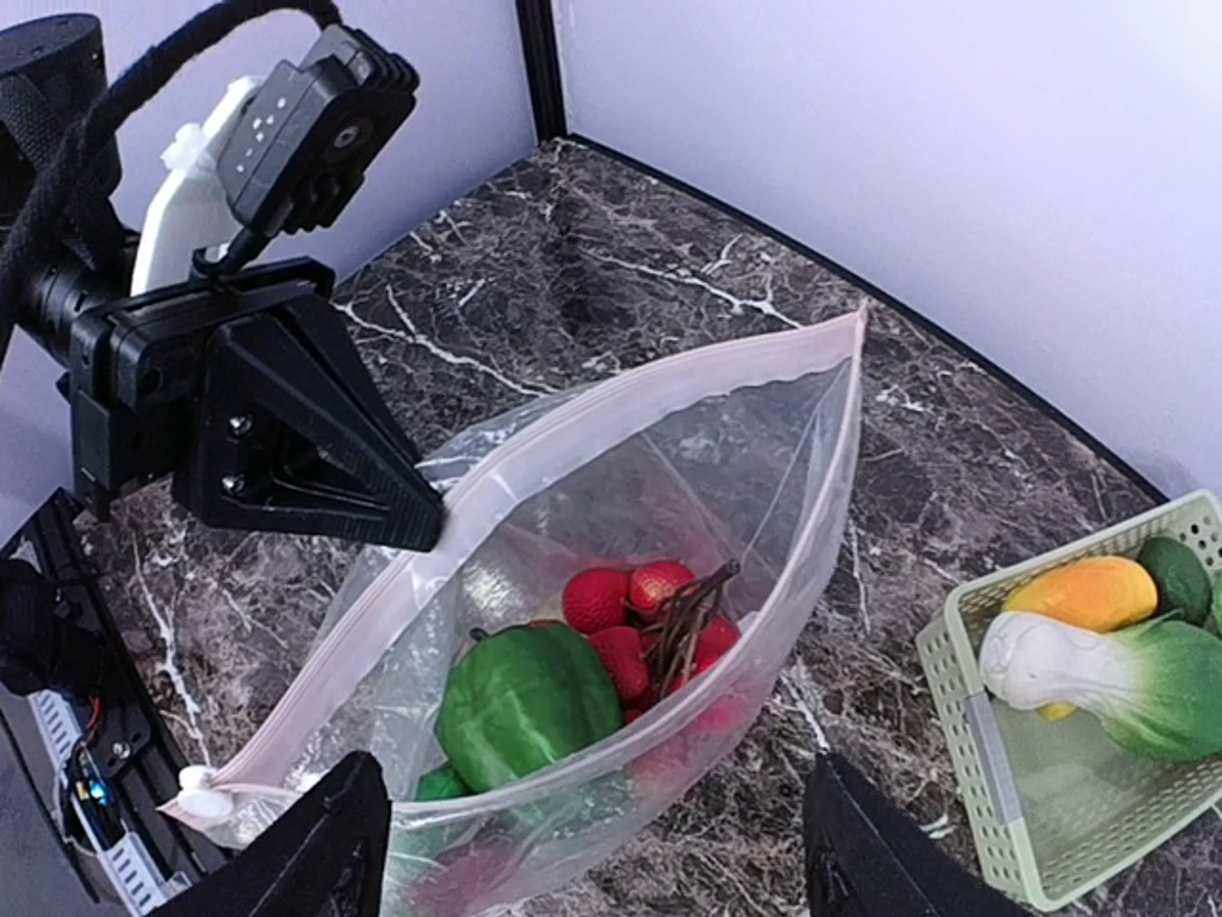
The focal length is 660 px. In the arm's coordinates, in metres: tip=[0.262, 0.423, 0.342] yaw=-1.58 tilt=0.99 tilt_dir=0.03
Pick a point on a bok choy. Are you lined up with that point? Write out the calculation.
Bok choy: at (1117, 671)
Going straight down, the gripper lands at: (627, 809)
Offset right in the image ~ 0.293 m
Offset up in the image ~ 0.036 m
Image right, in the arm's axes = (cos(yaw), sin(yaw)) = (cos(-1.58), sin(-1.58)) = (-0.009, -1.000)
Image up, in the arm's axes = (-sin(yaw), cos(yaw)) = (1.000, -0.009)
Move = offset right * image right + offset up * image up = 0.293 * (-0.009, -1.000) + 0.036 * (1.000, -0.009) = (0.033, -0.293) m
New position = tip + move = (0.262, 0.423) + (0.033, -0.293) = (0.295, 0.130) m
Distance to move = sqrt(0.033**2 + (-0.293)**2) = 0.295 m
Lined up (within 0.02 m)? 0.295 >= 0.02, so no
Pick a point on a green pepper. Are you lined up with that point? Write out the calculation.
Green pepper: at (524, 702)
Going straight down, the gripper lands at: (627, 809)
Offset right in the image ~ -0.036 m
Offset up in the image ~ 0.041 m
Image right, in the arm's axes = (cos(yaw), sin(yaw)) = (cos(-1.58), sin(-1.58)) = (-0.009, -1.000)
Image up, in the arm's axes = (-sin(yaw), cos(yaw)) = (1.000, -0.009)
Move = offset right * image right + offset up * image up = -0.036 * (-0.009, -1.000) + 0.041 * (1.000, -0.009) = (0.041, 0.036) m
New position = tip + move = (0.262, 0.423) + (0.041, 0.036) = (0.303, 0.459) m
Distance to move = sqrt(0.041**2 + 0.036**2) = 0.055 m
Lined up (within 0.02 m)? 0.055 >= 0.02, so no
